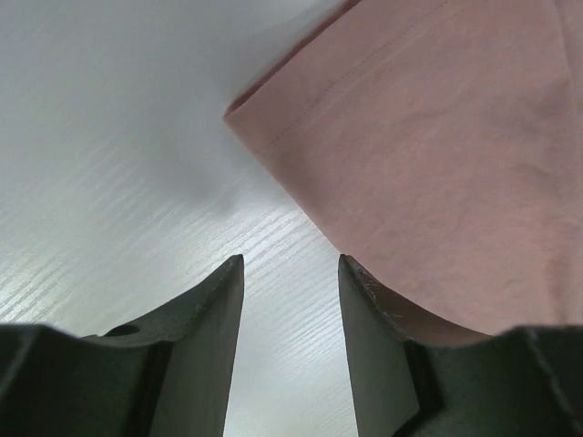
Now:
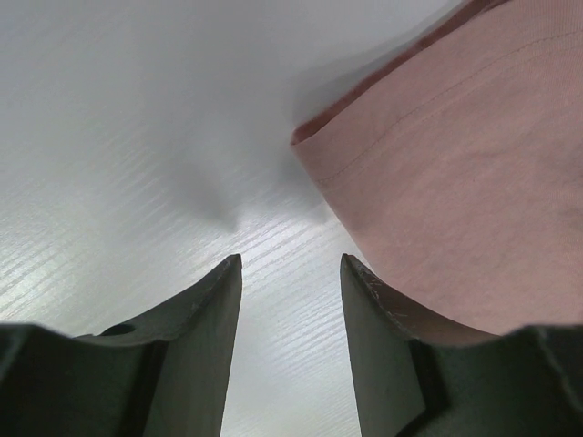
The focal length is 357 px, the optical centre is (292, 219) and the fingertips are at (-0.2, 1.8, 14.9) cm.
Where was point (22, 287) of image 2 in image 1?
out of view
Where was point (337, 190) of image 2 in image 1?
[276, 160]
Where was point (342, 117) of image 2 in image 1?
[272, 84]
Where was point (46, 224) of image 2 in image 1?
out of view
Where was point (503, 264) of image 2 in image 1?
[461, 226]
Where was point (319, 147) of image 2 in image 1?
[252, 116]
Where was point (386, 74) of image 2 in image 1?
[313, 38]
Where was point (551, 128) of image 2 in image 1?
[489, 83]
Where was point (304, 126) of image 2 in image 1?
[240, 97]
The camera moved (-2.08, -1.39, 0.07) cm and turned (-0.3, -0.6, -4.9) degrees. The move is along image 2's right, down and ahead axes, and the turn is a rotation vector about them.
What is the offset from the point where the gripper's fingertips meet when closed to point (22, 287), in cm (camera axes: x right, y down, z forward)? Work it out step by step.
Match in image 1: out of view, so can't triangulate
Estimated depth ≈ 15.7 cm
Right of the camera = (x - centre x) * depth / focal length = (22 - 292) * 15.7 / 357 = -11.9 cm
Down from the camera = (y - centre y) * depth / focal length = (287 - 219) * 15.7 / 357 = 3.0 cm
Offset = (right, down, depth) - fingertips = (-11.9, 3.0, 15.7) - (-0.2, 1.8, 14.9) = (-11.7, 1.2, 0.8) cm
Between the fingers? no
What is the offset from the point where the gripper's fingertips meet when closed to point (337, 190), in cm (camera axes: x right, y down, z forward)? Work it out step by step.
Match in image 1: (276, 160)
Lens distortion: small
Corrected for the turn = (276, 160) rotated by (0.3, 0.6, 4.9) degrees = (285, 157)
Disparity in x = 285 - 337 = -52 px
Pixels from centre = 285 - 292 = -7 px
Depth = (focal length * move right - pixels from centre * move ahead) / disparity = (357 * (-2.08) - (-7) * 0.07) / (-52) = (-742.56 - (-0.49)) / (-52) = -742.07 / (-52) = 14.3 cm
Right of the camera = (x - centre x) * depth / focal length = (337 - 292) * 14.3 / 357 = 1.8 cm
Down from the camera = (y - centre y) * depth / focal length = (190 - 219) * 14.3 / 357 = -1.2 cm
Offset = (right, down, depth) - fingertips = (1.8, -1.2, 14.3) - (-0.2, 1.8, 14.9) = (2.0, -3.0, -0.6) cm
Between the fingers? no
